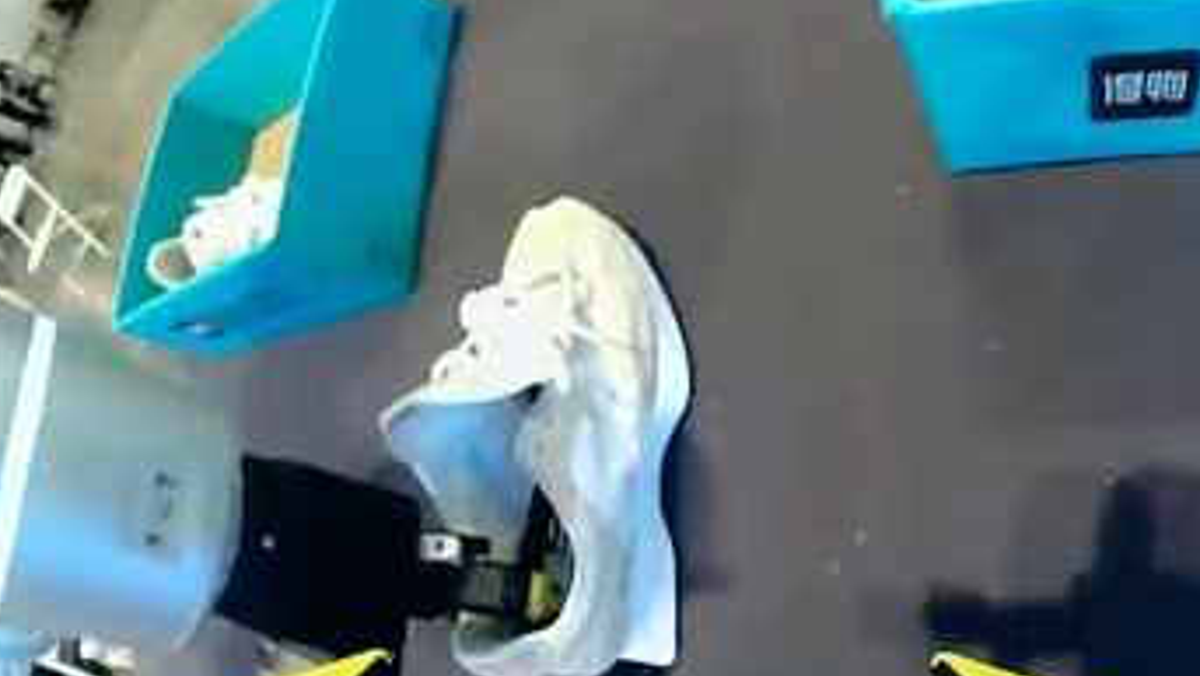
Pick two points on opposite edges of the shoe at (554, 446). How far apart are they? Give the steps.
Actual size ≈ 14.8 cm
Endpoints: (412, 470), (678, 426)
Size in the image = √((678 − 412)² + (470 − 426)²) = 270 px
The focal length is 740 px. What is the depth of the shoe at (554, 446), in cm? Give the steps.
Depth = focal length × actual size / size in the image = 740 × 14.8 / 270 = 40.6 cm
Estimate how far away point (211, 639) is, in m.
0.660
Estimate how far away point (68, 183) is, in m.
4.128
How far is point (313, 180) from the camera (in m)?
0.477
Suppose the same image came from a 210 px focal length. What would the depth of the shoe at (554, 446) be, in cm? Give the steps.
Depth = focal length × actual size / size in the image = 210 × 14.8 / 270 = 11.5 cm
